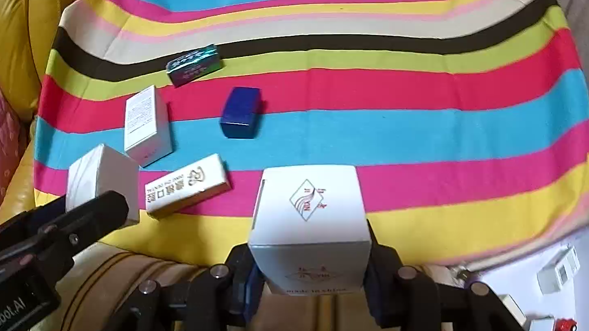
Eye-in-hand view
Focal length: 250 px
**Measure the width of the white logo box at column 311, row 223 from the image. Report lengths in mm.**
39

**i need the depth for the white logo box at column 311, row 223
Report lengths in mm.**
80

**Which lies at a shorter distance from the camera: the sofa cushion or the dark blue box at column 242, row 112?**
sofa cushion

